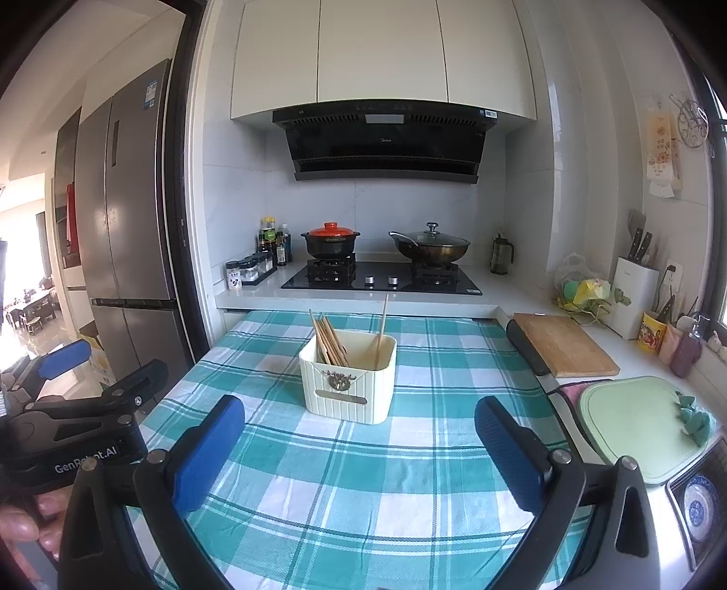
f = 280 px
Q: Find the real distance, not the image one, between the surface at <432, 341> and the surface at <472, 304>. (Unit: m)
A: approximately 0.233 metres
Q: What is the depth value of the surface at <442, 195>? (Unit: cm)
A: approximately 127.4 centimetres
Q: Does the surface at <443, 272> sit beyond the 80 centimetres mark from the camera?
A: yes
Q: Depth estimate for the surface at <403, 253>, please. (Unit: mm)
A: approximately 1118 millimetres
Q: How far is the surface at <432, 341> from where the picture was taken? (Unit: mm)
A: approximately 769 millimetres
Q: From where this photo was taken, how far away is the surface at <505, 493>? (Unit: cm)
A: approximately 32.1 centimetres
